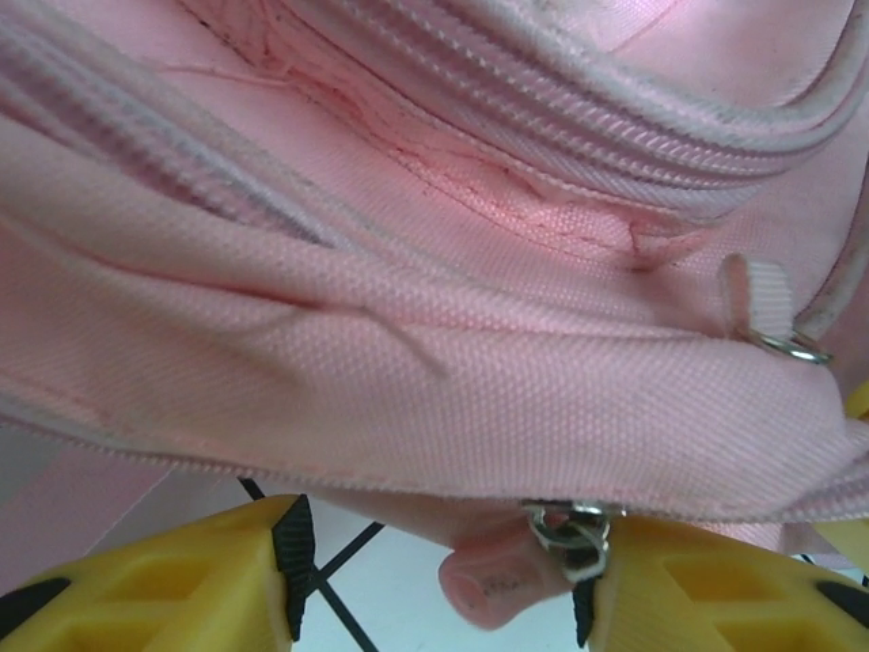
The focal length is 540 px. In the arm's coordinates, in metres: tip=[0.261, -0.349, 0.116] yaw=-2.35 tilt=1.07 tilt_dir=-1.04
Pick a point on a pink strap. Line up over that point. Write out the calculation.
Pink strap: pixel (68, 508)
Where the gripper would land: (440, 524)
Gap right in the picture ≈ -0.072 m
Gap up in the picture ≈ 0.019 m
Picture right, in the arm's axes = (cos(yaw), sin(yaw)) = (cos(-2.35), sin(-2.35)) = (-0.703, -0.711)
Picture up, in the arm's axes = (-sin(yaw), cos(yaw)) = (0.711, -0.703)
Move = gap right · picture right + gap up · picture up = -0.072 · (-0.703, -0.711) + 0.019 · (0.711, -0.703) = (0.064, 0.038) m
New position = tip + move = (0.261, -0.349) + (0.064, 0.038) = (0.325, -0.311) m
Distance to move = √(0.064² + 0.038²) = 0.074 m
Lined up to begin with (within 0.02 m)? 0.074 ≥ 0.02, so no
